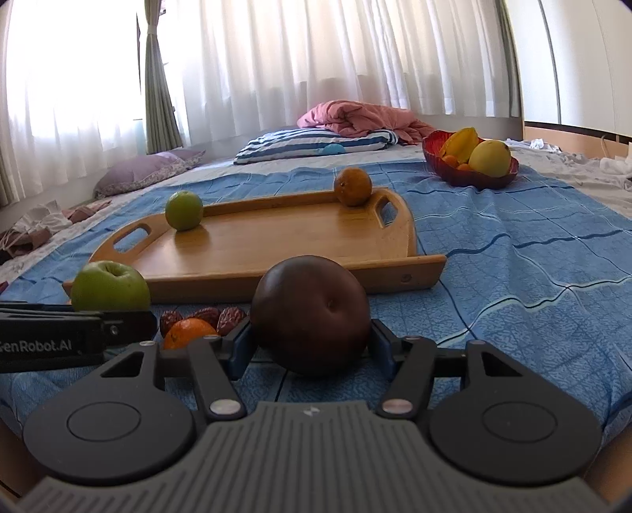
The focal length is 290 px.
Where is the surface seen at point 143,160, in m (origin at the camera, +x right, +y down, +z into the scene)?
(-0.888, -0.476, 1.311)

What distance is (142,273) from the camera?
0.929 feet

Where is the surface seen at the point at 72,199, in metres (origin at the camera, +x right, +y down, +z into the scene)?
(-1.157, -0.247, 1.055)

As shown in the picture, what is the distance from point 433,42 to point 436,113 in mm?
476

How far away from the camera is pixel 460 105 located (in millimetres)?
1476

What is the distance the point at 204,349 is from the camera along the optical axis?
85mm

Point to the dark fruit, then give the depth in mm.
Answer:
[310,314], 113 mm

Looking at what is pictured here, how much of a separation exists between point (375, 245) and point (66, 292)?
33.7cm

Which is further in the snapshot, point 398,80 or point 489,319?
point 398,80

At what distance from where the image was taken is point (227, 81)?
1.555 metres

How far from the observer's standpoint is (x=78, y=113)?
38.92 inches

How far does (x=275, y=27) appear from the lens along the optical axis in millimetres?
1394

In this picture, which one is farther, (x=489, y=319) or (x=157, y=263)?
(x=157, y=263)

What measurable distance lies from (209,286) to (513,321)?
21.1 centimetres

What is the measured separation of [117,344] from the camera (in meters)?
0.112

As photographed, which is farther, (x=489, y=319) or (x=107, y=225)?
(x=107, y=225)

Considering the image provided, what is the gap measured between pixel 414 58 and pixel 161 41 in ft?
5.355

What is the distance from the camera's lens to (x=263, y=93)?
62.59 inches
